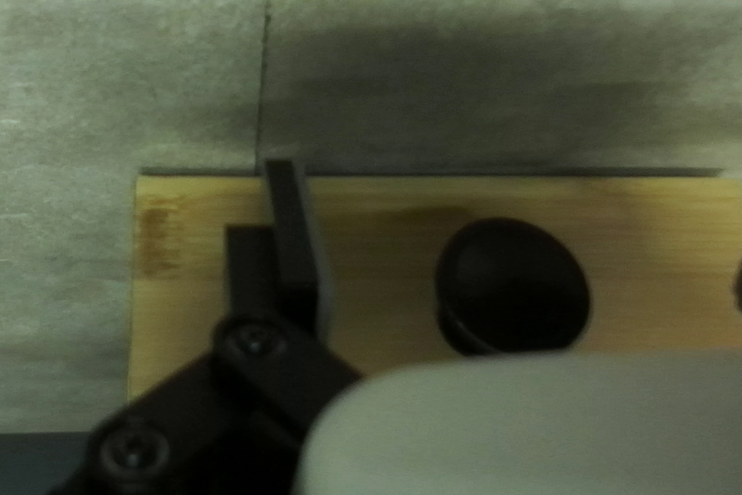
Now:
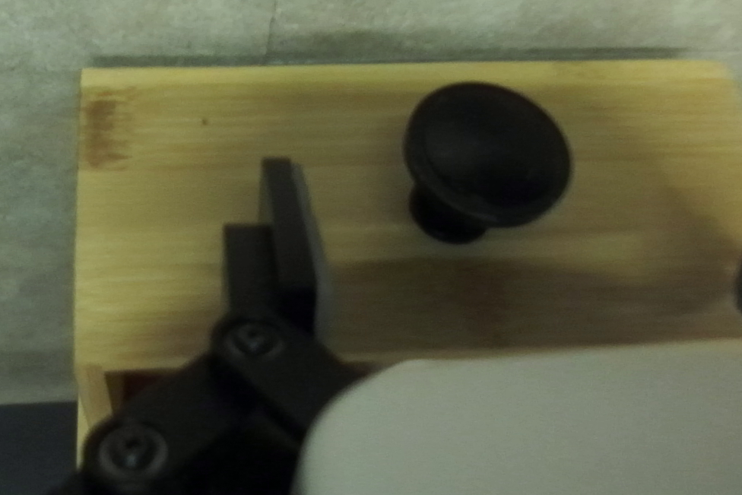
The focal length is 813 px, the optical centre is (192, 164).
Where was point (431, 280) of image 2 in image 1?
hidden
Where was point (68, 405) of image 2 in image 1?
hidden
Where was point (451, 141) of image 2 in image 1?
moved
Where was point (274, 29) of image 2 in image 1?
hidden
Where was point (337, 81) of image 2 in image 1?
hidden
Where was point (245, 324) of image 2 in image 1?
on the gripper
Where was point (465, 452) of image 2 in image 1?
on the gripper
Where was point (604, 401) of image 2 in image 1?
on the gripper
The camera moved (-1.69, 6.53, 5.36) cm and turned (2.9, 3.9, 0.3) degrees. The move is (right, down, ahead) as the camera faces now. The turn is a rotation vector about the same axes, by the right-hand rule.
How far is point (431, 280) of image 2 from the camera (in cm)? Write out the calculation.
In image 1: hidden, so can't triangulate
Estimated depth ≈ 16.4 cm
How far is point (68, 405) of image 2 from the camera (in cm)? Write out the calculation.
In image 1: hidden, so can't triangulate
Estimated depth ≈ 47.1 cm
